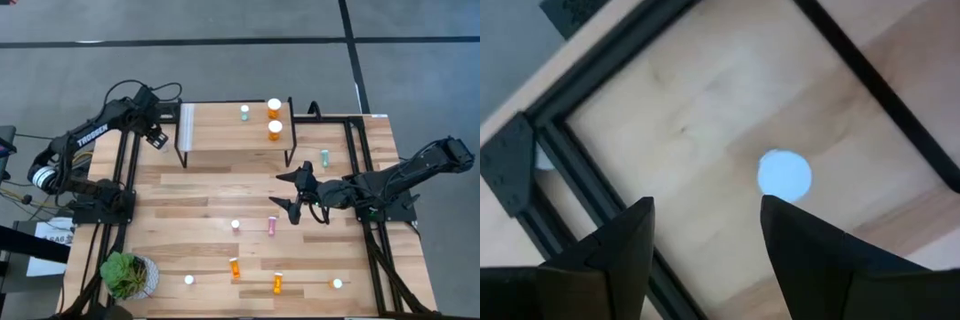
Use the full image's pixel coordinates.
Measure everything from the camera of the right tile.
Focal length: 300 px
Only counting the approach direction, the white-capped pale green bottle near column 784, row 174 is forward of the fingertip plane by 0.044 m.
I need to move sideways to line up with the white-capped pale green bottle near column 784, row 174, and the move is 0.043 m to the right.
